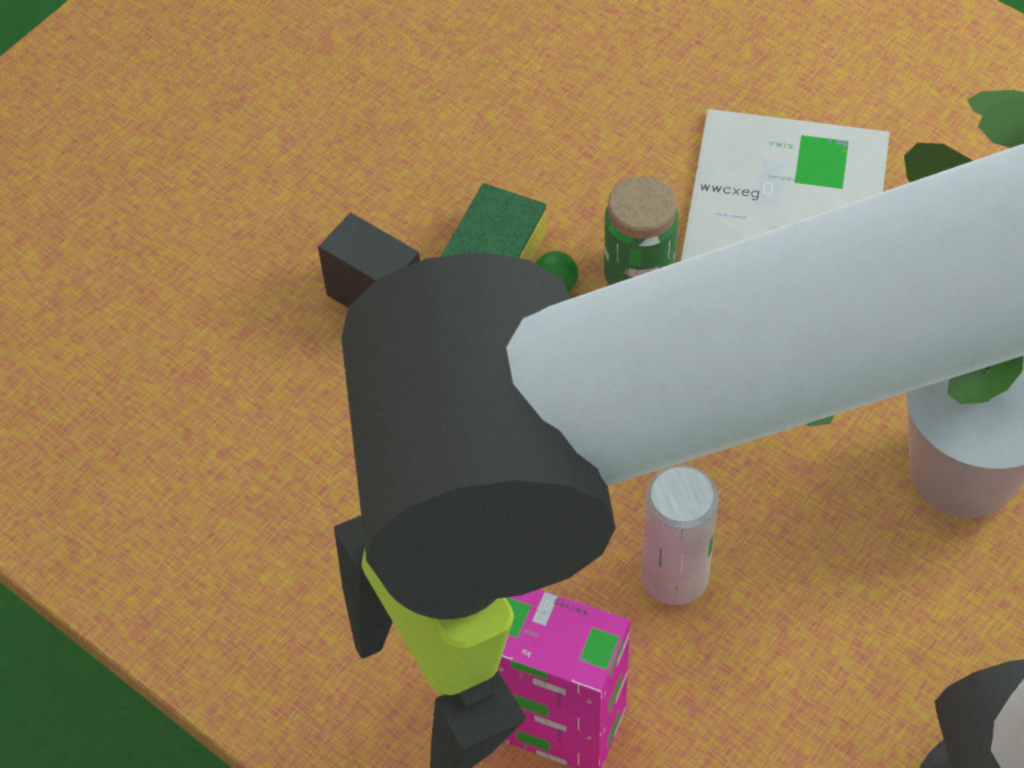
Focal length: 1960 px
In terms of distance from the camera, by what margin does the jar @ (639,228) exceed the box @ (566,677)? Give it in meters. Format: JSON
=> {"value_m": 0.27}
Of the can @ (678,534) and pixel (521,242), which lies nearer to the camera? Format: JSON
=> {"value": "can @ (678,534)"}
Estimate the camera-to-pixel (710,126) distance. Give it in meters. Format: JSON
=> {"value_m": 1.77}
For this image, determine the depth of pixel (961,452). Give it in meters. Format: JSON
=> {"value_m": 1.46}
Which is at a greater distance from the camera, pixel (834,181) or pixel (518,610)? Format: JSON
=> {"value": "pixel (834,181)"}
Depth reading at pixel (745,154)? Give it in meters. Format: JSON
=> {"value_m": 1.75}
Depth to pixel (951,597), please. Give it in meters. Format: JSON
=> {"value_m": 1.52}
